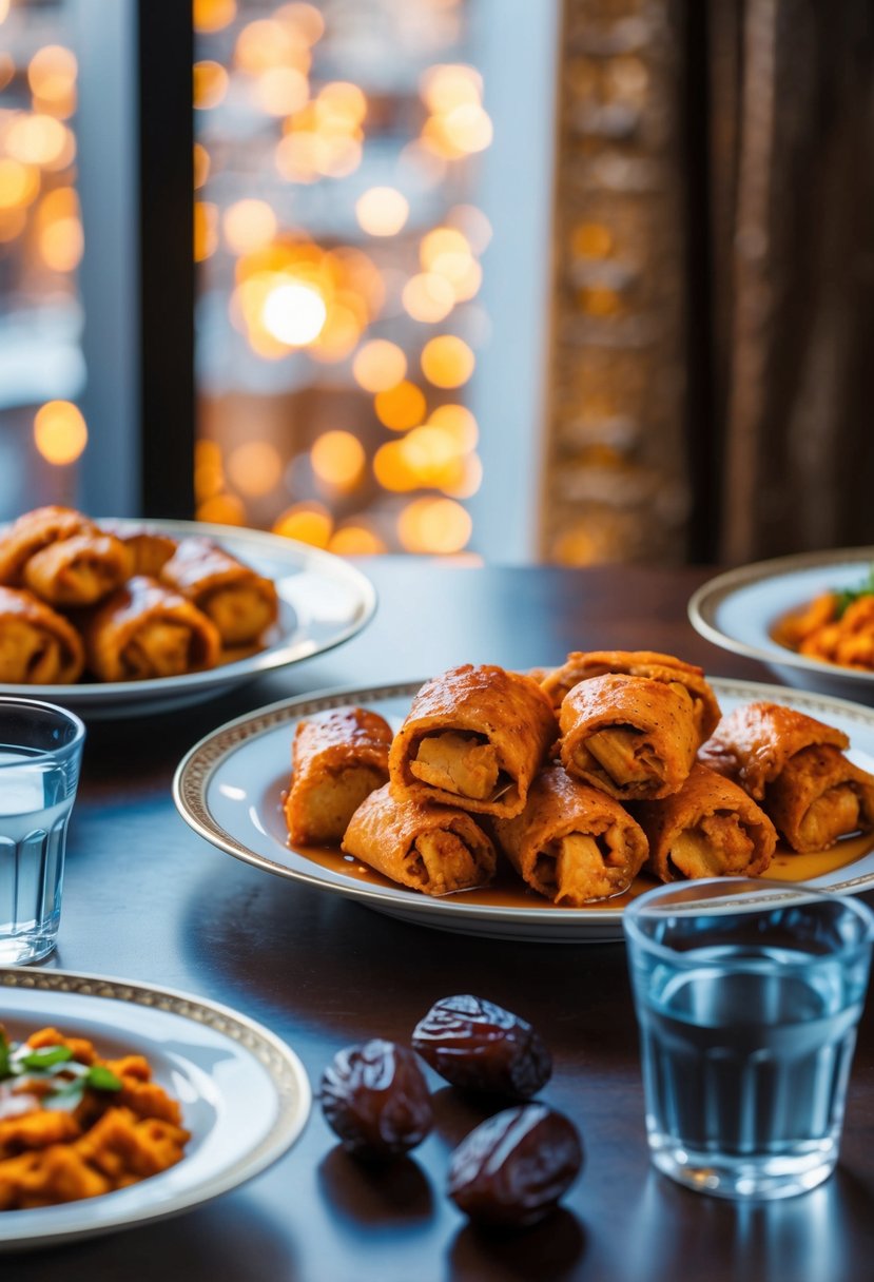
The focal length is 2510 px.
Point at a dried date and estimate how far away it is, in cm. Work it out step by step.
Position in the image: (483, 1048)
Edge pixels: (420, 1021), (548, 1075)
Size in pixels = √((548 − 420)² + (1075 − 1021)²) = 139 px
Real size ≈ 4.0 cm
Distance from the camera = focal length × real size / size in pixels = 2510 × 4.0 / 139 = 72.2 cm
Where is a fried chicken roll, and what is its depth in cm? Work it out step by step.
Position in the image: (637, 668)
Edge pixels: (547, 672), (714, 694)
Size in pixels = √((714 − 547)² + (694 − 672)²) = 168 px
Real size ≈ 5.9 cm
Distance from the camera = focal length × real size / size in pixels = 2510 × 5.9 / 168 = 88.1 cm
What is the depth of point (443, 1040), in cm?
72.0
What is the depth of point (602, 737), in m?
0.824
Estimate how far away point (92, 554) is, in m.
1.068
